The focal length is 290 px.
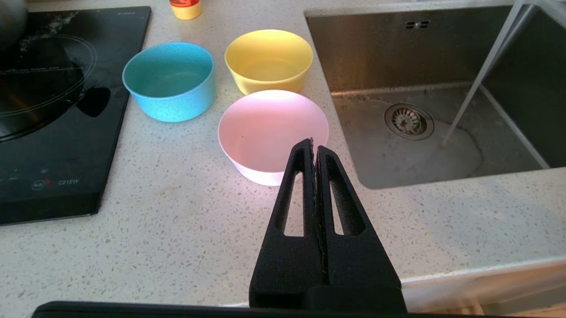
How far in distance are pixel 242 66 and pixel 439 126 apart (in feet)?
1.71

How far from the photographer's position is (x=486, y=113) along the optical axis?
0.72 m

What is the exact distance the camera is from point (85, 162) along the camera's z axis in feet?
1.12

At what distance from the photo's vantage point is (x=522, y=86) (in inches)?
25.77

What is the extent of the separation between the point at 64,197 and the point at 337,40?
564 millimetres

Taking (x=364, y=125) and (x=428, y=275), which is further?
(x=364, y=125)

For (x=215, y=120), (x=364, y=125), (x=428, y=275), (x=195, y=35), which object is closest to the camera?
(x=428, y=275)

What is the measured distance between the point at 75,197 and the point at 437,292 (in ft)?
1.39

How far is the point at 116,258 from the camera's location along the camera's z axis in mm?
282

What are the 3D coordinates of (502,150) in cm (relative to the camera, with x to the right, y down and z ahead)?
(49.8, -2.9, 65.5)

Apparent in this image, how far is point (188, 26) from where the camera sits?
20.42 inches

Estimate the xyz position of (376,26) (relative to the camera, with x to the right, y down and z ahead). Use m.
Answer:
(0.196, -0.293, 0.614)

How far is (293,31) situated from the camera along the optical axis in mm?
526

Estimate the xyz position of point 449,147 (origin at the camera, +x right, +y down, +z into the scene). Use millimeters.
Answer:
(383, -37, 665)

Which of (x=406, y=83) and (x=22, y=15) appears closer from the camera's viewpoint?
(x=22, y=15)

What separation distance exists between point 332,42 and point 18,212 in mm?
597

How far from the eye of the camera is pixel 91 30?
0.49 metres

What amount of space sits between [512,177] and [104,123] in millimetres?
514

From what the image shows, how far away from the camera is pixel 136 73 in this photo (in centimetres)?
38.2

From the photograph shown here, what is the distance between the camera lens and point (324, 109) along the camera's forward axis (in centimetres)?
40.8

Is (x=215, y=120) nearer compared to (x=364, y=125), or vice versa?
(x=215, y=120)

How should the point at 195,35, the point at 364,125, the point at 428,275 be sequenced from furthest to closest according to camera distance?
the point at 364,125 → the point at 195,35 → the point at 428,275

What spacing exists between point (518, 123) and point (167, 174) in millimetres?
777
